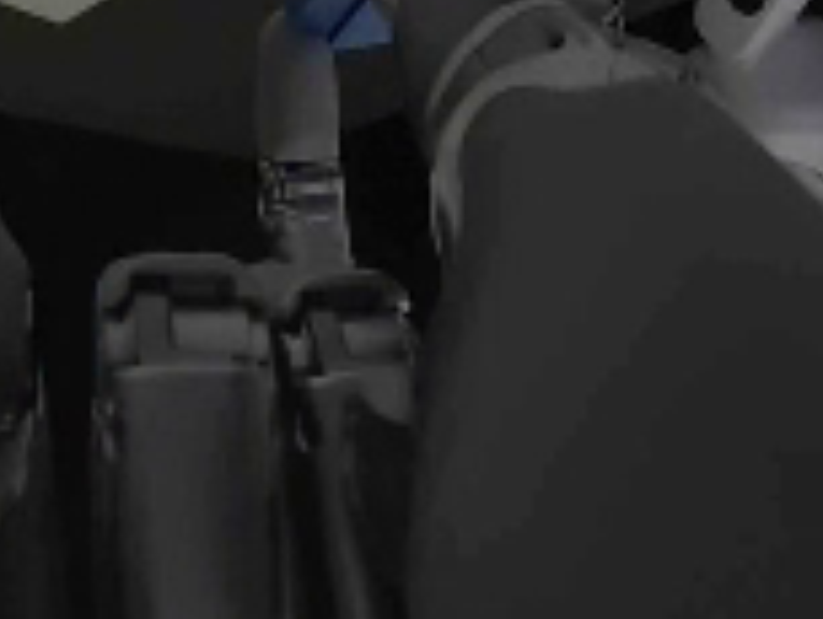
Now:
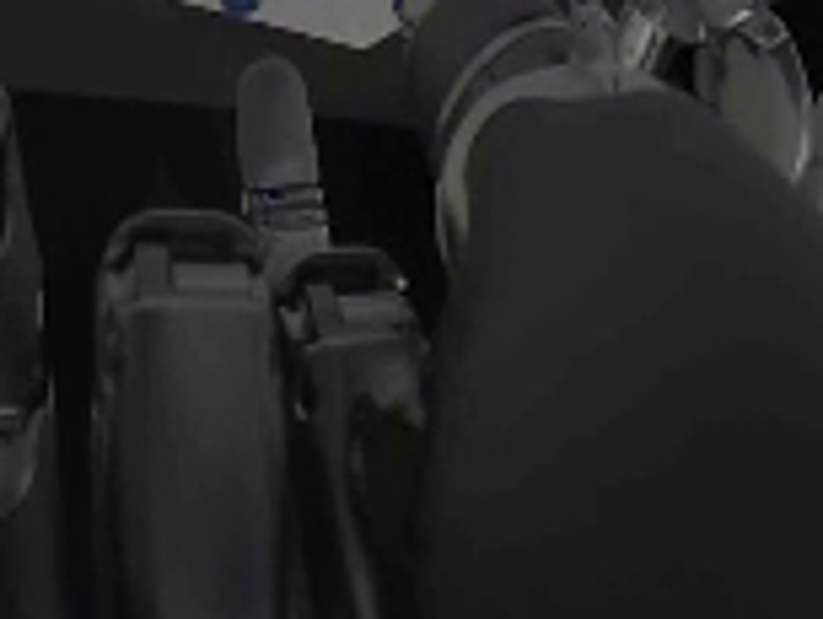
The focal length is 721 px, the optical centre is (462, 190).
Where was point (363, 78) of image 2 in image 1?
[71, 63]
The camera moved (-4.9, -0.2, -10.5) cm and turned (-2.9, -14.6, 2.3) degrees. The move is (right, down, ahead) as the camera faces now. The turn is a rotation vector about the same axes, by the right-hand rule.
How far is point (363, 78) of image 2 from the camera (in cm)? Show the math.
In image 1: (71, 63)
Lens distortion: too large to triangulate
Estimated depth ≈ 50.2 cm
